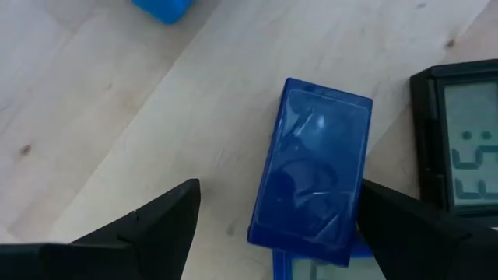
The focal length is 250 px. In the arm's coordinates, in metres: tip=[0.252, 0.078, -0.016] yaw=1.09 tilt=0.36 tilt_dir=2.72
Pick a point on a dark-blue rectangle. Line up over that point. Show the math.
Dark-blue rectangle: at (313, 171)
Spot straight below the gripper: (274, 186)
Error right in the picture ≈ 0.012 m
Error up in the picture ≈ 0.009 m
Picture right, in the arm's axes = (cos(yaw), sin(yaw)) = (cos(1.09), sin(1.09)) = (0.462, 0.887)
Picture up, in the arm's axes = (-sin(yaw), cos(yaw)) = (-0.887, 0.462)
Move = error right × picture right + error up × picture up = 0.012 × (0.462, 0.887) + 0.009 × (-0.887, 0.462) = (-0.002, 0.015) m
Goal = tip + move = (0.252, 0.078) + (-0.002, 0.015) = (0.250, 0.093) m
Distance to move = √((-0.002)² + 0.015²) = 0.015 m
Lined up to begin with (within 0.02 m)? 0.015 < 0.02, so yes
